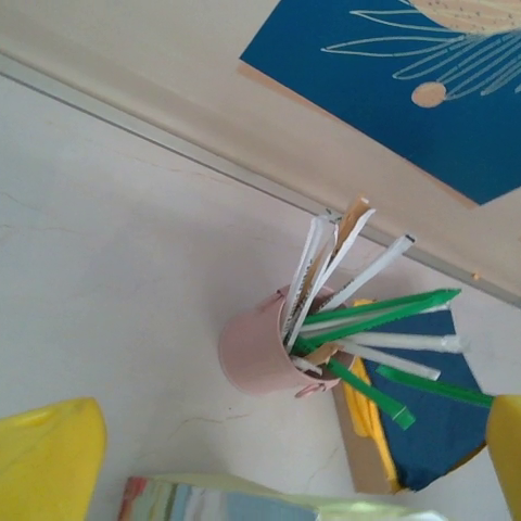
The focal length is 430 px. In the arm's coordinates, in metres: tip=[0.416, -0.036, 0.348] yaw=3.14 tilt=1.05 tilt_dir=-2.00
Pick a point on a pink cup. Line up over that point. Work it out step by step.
Pink cup: pixel (256, 352)
Going straight down, the gripper lands at: (51, 458)
Gap right in the image ~ 0.144 m
Gap up in the image ~ 0.092 m
Image right, in the arm's axes = (cos(yaw), sin(yaw)) = (cos(3.14), sin(3.14)) = (-1.000, 0.002)
Image up, in the arm's axes = (-sin(yaw), cos(yaw)) = (-0.002, -1.000)
Move = gap right * image right + gap up * image up = 0.144 * (-1.000, 0.002) + 0.092 * (-0.002, -1.000) = (-0.144, -0.092) m
New position = tip + move = (0.416, -0.036) + (-0.144, -0.092) = (0.272, -0.128) m
Length of the move = sqrt((-0.144)**2 + (-0.092)**2) = 0.171 m
Lined up before the move (within 0.02 m)? 0.171 >= 0.02, so no
